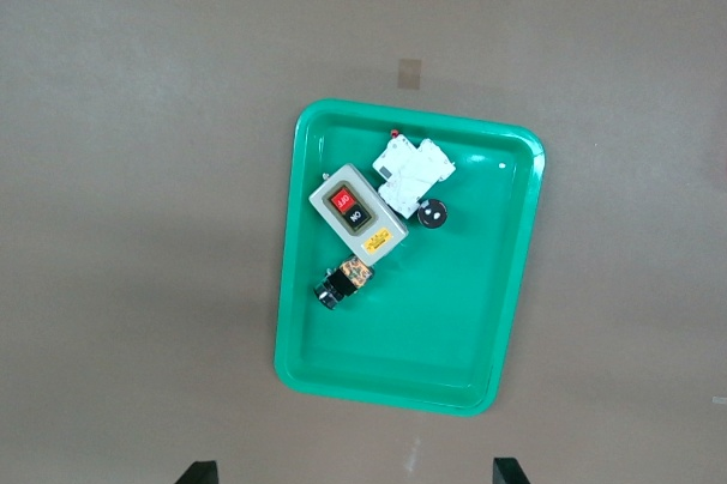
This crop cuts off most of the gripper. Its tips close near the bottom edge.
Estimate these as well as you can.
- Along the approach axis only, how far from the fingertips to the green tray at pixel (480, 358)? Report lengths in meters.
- ~0.388 meters
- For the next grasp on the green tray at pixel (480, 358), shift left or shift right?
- Right
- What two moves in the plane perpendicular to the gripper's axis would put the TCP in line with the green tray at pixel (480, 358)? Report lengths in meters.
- Right by 0.120 meters, then down by 0.051 meters
